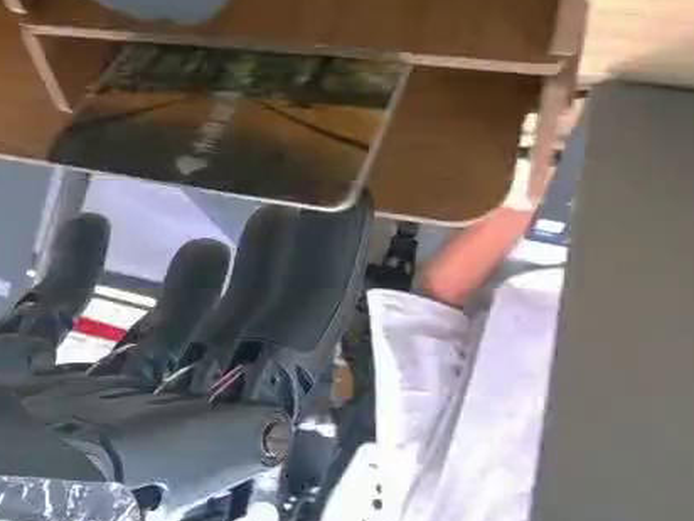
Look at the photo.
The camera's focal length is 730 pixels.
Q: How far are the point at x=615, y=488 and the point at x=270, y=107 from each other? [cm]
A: About 19.0 cm.
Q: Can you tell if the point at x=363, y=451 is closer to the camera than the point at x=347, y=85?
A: No.
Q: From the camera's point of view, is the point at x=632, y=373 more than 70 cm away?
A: No.
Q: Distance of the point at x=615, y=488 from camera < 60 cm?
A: Yes.
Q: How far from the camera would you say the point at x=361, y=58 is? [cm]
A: About 12.7 cm.
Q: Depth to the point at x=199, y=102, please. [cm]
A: About 12.7 cm.
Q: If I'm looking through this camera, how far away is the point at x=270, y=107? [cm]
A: About 12.5 cm.
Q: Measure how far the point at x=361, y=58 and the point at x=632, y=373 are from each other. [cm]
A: About 19.0 cm.
